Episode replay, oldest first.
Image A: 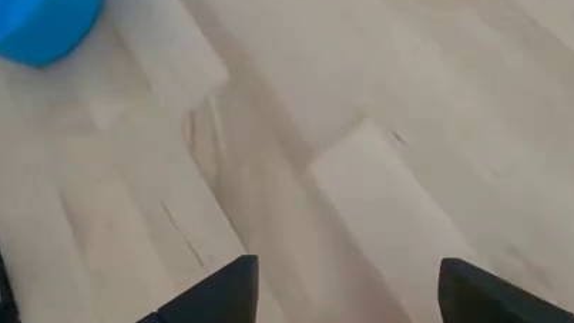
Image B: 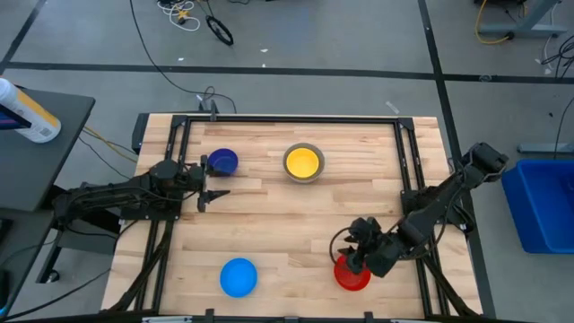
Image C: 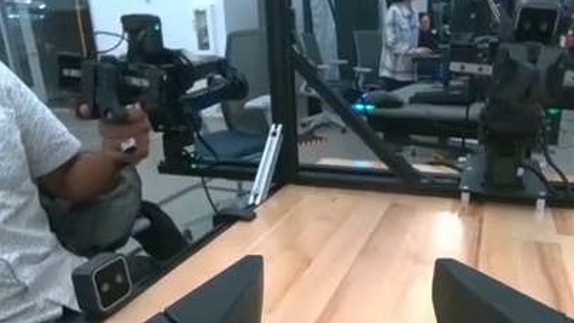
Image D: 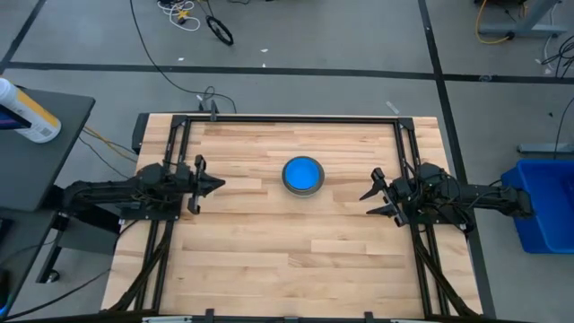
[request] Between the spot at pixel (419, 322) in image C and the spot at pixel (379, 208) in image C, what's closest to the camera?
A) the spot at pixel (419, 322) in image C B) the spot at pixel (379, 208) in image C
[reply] A) the spot at pixel (419, 322) in image C
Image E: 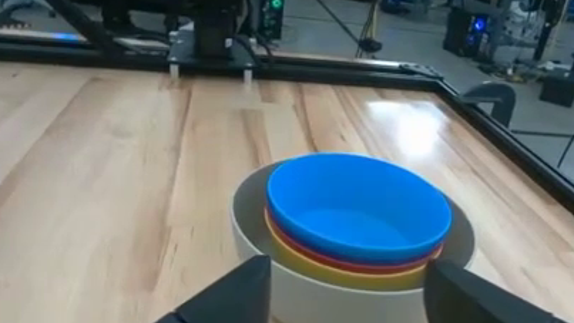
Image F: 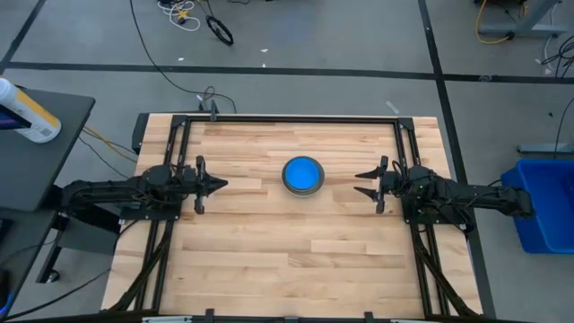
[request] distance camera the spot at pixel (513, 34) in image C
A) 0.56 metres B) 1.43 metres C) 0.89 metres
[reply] A) 0.56 metres
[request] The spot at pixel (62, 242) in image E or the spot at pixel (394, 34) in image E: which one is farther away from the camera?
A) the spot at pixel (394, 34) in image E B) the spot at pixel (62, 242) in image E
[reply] A) the spot at pixel (394, 34) in image E
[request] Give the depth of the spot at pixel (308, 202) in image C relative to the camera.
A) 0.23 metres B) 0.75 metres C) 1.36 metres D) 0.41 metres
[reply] B) 0.75 metres
